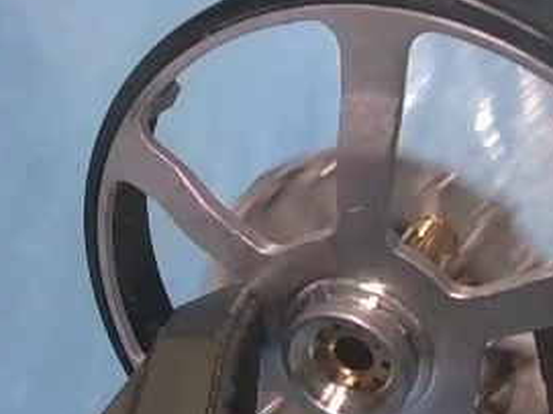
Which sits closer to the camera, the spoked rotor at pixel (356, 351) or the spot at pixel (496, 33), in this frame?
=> the spot at pixel (496, 33)
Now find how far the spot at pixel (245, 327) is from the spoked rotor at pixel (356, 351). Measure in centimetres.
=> approximately 1.7 cm
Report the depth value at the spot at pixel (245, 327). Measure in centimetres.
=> approximately 9.1 cm
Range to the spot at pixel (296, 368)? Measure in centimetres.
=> approximately 10.2 cm
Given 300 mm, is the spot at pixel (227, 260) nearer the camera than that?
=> yes
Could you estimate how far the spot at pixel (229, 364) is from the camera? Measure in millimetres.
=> approximately 81 mm
